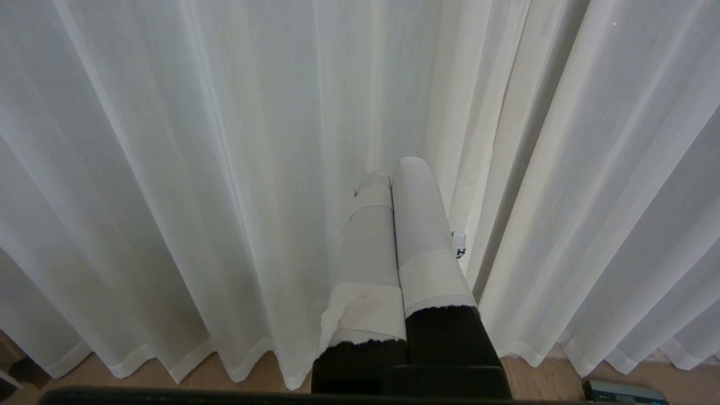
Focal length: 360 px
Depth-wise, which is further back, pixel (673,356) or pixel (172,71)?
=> That's pixel (673,356).
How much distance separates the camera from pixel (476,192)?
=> I'd estimate 61.0 centimetres.
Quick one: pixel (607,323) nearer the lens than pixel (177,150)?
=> no
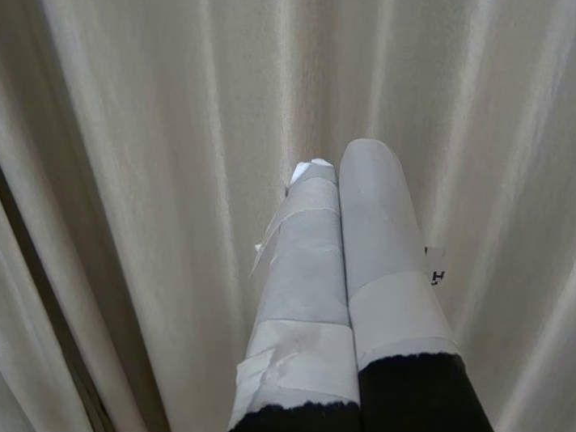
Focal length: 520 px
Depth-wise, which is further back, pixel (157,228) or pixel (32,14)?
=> That's pixel (157,228).
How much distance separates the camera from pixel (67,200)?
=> I'd estimate 63.4 centimetres.
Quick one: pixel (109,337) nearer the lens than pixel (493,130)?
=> no
